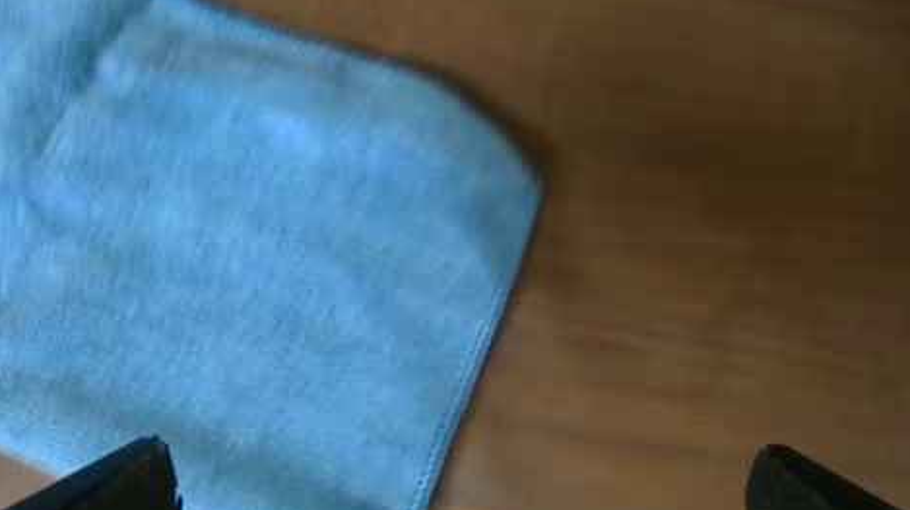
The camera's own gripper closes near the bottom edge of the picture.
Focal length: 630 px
Q1. Figure out the distance from the fingertips to the cloth near [185, 216]. (Unit: inches) Roughly is fine.
A1. That's about 6 inches.

